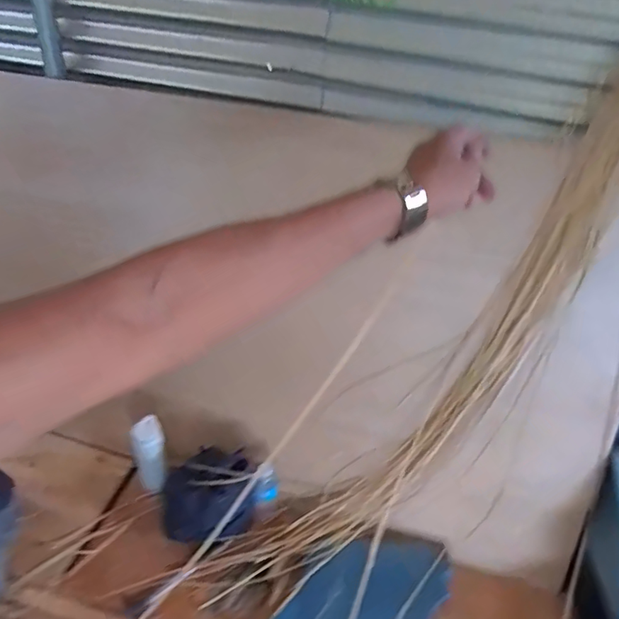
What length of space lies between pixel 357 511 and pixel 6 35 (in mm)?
1413

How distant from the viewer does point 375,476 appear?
3.754ft

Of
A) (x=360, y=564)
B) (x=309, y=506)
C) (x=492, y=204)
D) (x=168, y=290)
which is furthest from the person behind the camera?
(x=309, y=506)

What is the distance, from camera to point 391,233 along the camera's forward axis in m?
0.45

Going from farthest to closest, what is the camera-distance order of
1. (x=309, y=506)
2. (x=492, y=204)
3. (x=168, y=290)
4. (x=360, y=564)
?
(x=309, y=506)
(x=360, y=564)
(x=492, y=204)
(x=168, y=290)

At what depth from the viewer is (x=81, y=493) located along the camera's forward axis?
4.271 feet

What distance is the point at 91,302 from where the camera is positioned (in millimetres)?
293

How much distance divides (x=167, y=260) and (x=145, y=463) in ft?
3.21

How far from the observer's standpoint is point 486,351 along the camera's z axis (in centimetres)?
100.6

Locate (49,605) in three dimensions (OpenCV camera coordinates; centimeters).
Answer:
(-56.4, 64.4, 110.0)

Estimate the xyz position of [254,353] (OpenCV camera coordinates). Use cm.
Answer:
(-13.0, 10.5, 120.4)

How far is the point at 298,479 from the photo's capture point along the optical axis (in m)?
1.16

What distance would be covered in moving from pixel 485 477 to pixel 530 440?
0.12 m

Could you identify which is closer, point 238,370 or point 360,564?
point 360,564

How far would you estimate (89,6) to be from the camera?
3.741 ft

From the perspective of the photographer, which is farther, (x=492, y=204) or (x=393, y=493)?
(x=393, y=493)

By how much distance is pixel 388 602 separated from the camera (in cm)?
101.0

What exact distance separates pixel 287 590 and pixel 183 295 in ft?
3.09

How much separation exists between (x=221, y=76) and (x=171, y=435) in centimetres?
85.5

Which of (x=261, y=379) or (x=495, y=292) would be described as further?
(x=261, y=379)

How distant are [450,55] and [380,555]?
41.37 inches

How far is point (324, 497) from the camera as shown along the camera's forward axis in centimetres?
118.4

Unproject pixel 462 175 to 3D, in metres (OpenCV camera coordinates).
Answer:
(0.140, -0.123, 0.464)
